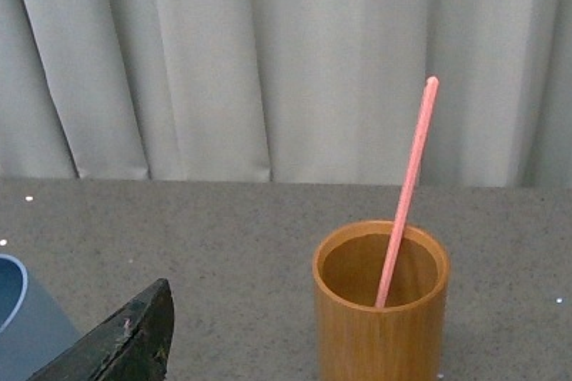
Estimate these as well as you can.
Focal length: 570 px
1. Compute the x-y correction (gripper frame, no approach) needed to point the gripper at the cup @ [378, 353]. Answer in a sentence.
The gripper should go 0.9 cm to the right and 18.4 cm down.
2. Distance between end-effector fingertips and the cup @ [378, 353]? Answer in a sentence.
The separation between the fingertips and the cup @ [378, 353] measures 23.8 cm.
